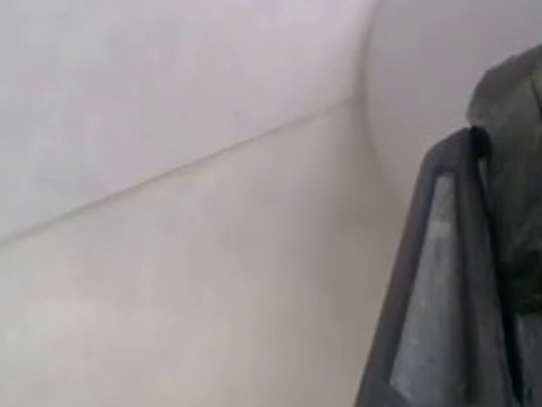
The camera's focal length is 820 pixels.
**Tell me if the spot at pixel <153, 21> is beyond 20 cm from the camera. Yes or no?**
yes

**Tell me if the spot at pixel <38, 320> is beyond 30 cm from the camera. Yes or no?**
yes

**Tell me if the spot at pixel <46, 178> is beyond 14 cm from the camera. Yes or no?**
yes

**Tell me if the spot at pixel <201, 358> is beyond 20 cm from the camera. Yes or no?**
yes

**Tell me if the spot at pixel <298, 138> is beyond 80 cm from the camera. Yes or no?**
no

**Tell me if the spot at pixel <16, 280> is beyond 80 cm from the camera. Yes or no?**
no

